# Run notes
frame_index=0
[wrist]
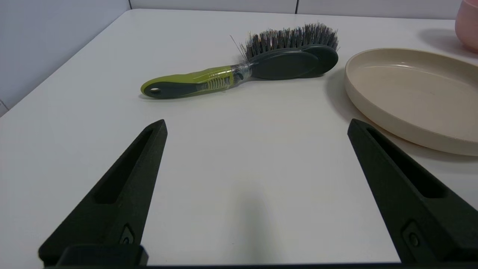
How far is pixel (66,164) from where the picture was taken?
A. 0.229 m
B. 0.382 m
A

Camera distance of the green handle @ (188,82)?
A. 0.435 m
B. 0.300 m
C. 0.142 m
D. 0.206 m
B

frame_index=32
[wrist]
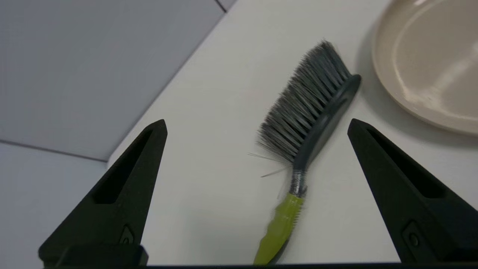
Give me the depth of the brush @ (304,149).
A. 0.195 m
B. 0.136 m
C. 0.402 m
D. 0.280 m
D

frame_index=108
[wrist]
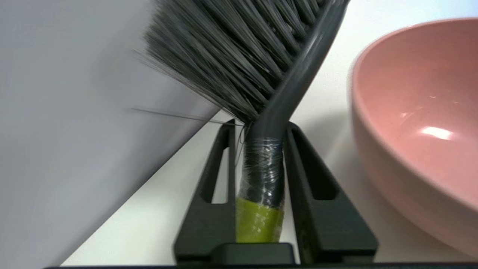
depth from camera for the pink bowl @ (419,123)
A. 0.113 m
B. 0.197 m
B

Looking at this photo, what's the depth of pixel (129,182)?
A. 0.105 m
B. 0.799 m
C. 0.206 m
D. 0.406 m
C

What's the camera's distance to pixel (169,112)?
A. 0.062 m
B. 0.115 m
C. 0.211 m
C

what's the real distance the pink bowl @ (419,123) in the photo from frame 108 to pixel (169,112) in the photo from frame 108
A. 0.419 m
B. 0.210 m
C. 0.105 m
B

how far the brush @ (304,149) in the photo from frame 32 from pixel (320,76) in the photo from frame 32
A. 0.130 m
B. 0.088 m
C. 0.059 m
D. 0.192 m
B

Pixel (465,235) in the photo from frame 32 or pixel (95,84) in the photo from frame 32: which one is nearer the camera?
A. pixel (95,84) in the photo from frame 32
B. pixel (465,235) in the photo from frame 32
B

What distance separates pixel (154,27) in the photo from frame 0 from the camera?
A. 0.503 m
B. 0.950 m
A

